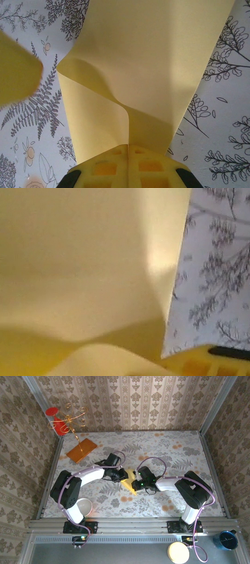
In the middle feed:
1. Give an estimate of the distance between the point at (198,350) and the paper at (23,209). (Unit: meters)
0.090 m
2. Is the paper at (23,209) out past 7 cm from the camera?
yes
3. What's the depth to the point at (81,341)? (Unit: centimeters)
13.8 cm
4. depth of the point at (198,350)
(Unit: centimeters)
15.1 cm
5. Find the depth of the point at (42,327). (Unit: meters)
0.126 m
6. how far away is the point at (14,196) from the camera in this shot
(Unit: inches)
4.2 in
